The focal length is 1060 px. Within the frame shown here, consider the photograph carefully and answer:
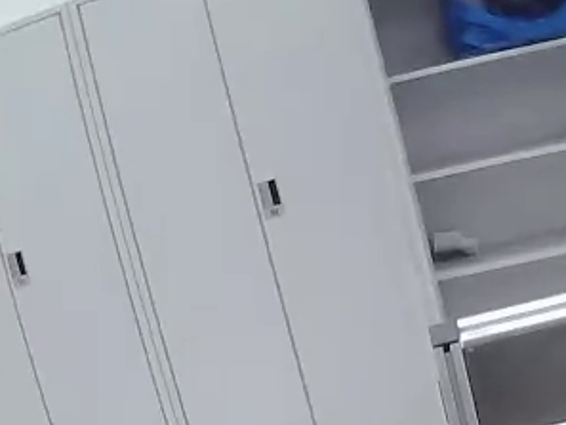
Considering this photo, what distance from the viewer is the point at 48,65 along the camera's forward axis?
3.84 meters

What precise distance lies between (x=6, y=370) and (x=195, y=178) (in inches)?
43.42

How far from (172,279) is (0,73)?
1.06 meters

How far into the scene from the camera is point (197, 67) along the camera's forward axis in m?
3.74

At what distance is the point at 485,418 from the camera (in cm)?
148.4

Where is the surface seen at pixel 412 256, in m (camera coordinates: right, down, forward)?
(0.444, 0.150, 3.593)

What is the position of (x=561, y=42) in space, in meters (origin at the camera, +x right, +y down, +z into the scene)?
(0.983, -0.624, 3.613)

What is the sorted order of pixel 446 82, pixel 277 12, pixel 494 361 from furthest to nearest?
pixel 446 82
pixel 277 12
pixel 494 361

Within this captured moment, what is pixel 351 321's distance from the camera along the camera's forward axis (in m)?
3.73

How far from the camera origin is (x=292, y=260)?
374.3cm

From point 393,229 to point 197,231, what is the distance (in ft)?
2.32

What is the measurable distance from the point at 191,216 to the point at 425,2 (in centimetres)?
119.8

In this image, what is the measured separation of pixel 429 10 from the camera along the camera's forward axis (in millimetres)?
3913

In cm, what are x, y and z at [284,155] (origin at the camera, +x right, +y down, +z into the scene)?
(0.6, -20.2, 371.0)

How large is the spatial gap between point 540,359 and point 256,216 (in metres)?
2.35

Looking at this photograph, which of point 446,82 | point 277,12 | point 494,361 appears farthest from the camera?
point 446,82

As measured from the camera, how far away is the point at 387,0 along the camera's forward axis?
3.94 m

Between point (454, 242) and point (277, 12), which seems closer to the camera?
point (277, 12)

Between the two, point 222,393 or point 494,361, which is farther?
point 222,393

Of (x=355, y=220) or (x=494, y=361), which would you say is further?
(x=355, y=220)

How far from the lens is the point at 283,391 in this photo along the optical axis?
3804mm

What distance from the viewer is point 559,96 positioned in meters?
3.86

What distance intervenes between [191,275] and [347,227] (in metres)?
0.60
